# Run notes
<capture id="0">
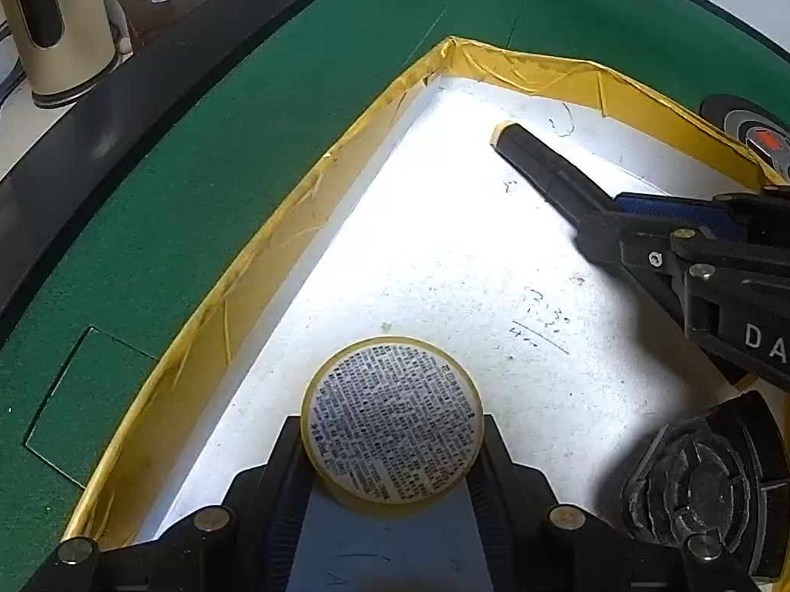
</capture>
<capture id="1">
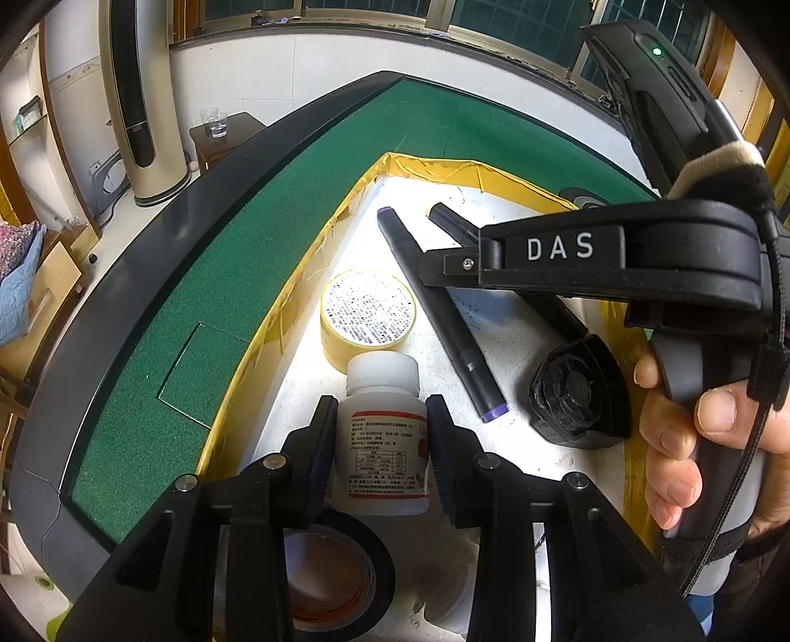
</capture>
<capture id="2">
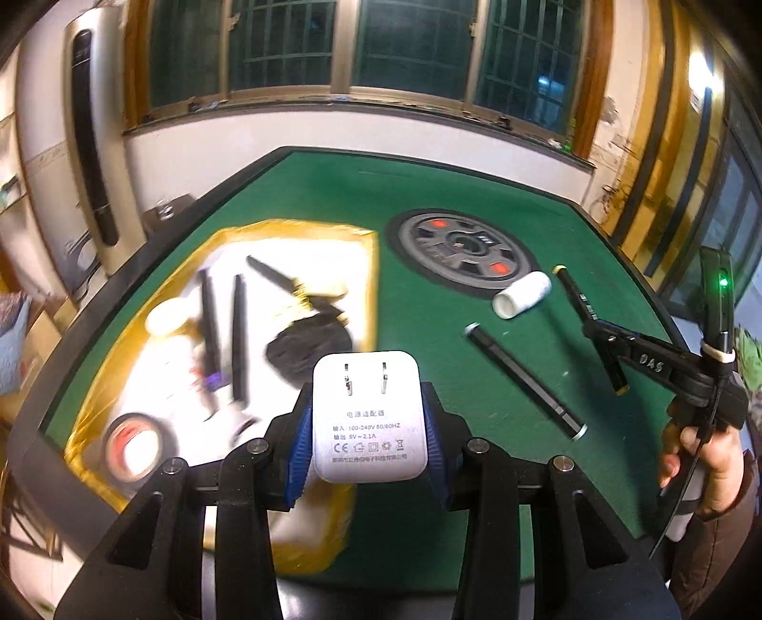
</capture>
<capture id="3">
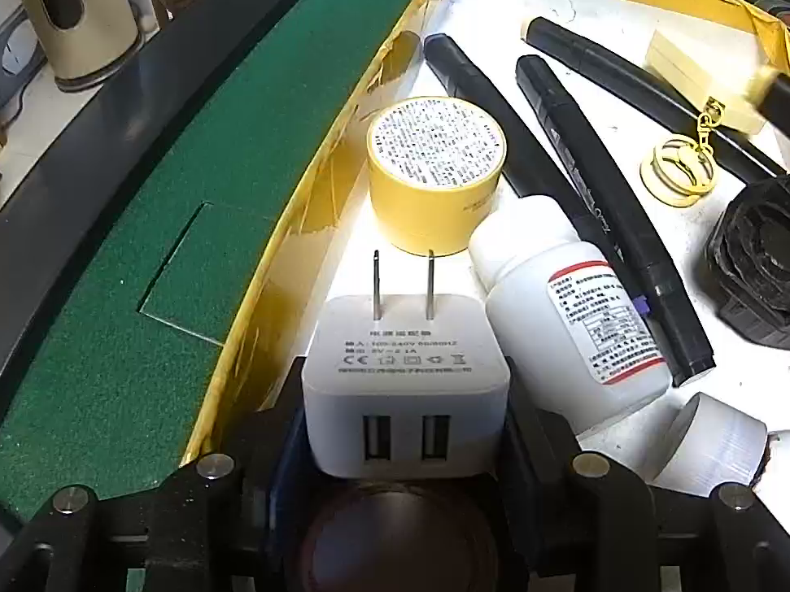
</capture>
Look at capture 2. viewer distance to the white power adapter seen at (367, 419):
4 inches.
